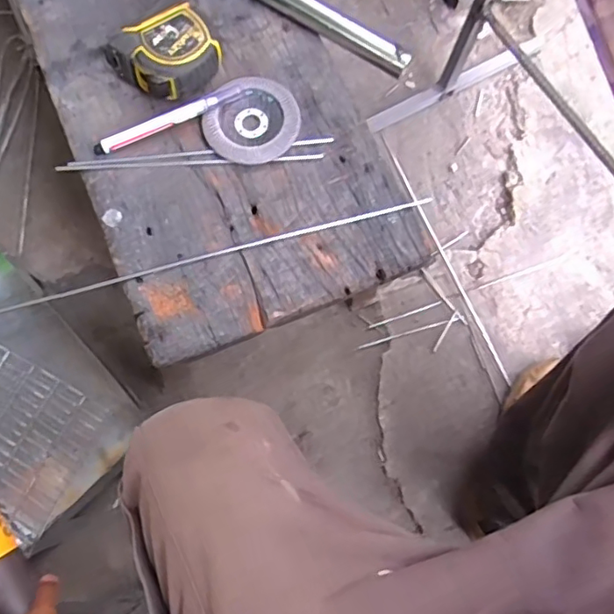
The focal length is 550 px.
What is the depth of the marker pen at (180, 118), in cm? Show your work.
Opposite edges: (93, 151), (242, 89)
Physical size across the view: about 13.8 cm
Apparent size = sqrt((242 - 93)^2 + (151 - 89)^2) = 161 px
Distance = focal length * physical size / apparent size = 550 * 13.8 / 161 = 47.1 cm
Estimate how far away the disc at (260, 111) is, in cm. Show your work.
Opposite edges: (200, 120), (301, 120)
Physical size across the view: about 8.8 cm
Apparent size = 301 - 200 = 101 px
Distance = focal length * physical size / apparent size = 550 * 8.8 / 101 = 47.9 cm
